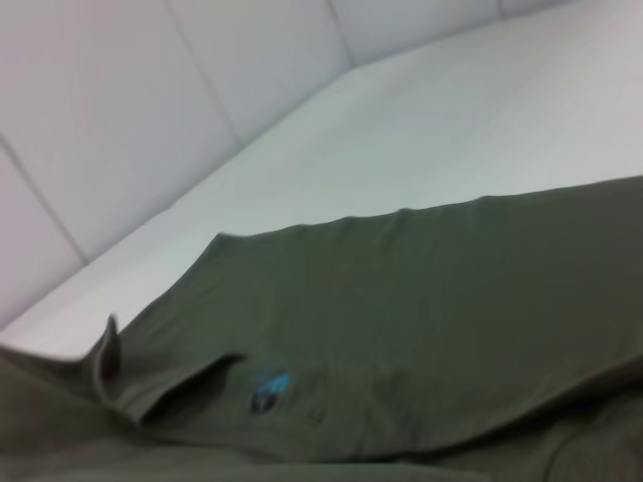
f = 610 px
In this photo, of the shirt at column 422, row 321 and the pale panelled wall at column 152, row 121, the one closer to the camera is the shirt.
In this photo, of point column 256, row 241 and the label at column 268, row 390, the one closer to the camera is the label at column 268, row 390.
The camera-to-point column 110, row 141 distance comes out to 102.4 cm.
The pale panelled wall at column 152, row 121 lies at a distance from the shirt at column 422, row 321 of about 79.4 cm.
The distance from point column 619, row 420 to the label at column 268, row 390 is 23.6 cm.
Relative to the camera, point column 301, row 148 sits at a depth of 100.6 cm.
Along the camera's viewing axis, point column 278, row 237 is 70.2 cm out.
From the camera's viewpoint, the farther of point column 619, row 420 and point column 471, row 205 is point column 471, row 205.
